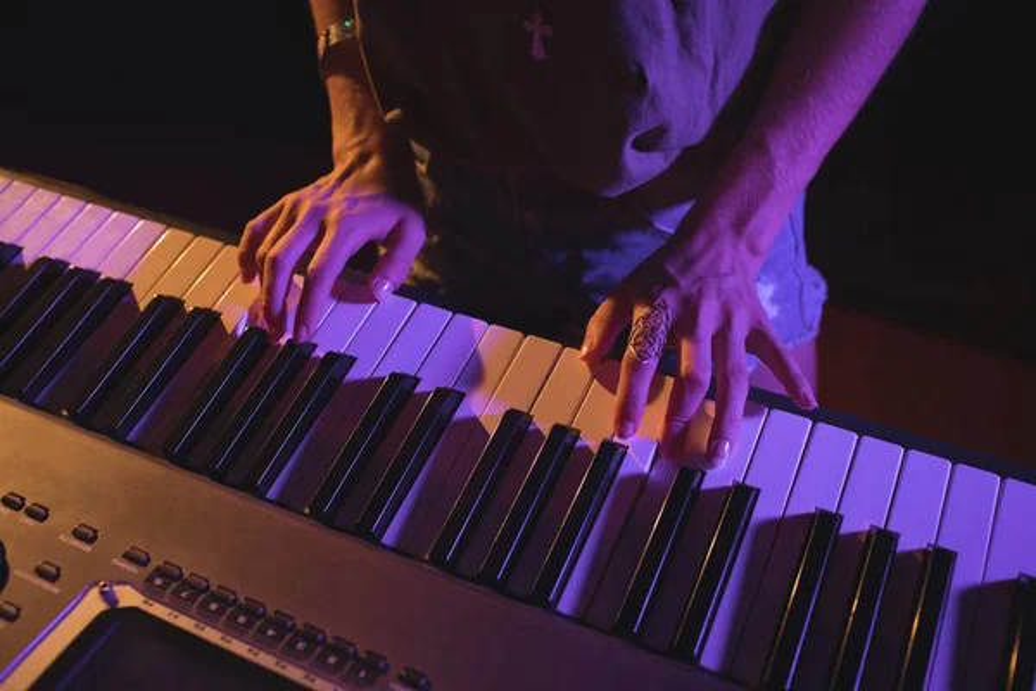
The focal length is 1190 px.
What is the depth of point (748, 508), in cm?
58.6
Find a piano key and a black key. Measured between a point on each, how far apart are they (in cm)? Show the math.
Piano key: pixel (793, 541), depth ≈ 57.7 cm
Black key: pixel (713, 572), depth ≈ 56.8 cm
Offset across the image ≈ 4.2 cm
Depth offset = 57.7 - 56.8 = 0.9 cm
Straight-line distance = √(offset across the image² + depth offset²) = √(4.2² + 0.9²) = 4.3 cm
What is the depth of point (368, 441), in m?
0.634
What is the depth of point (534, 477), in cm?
60.7
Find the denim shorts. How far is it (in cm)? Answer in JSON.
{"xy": [572, 254], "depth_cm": 81.6}
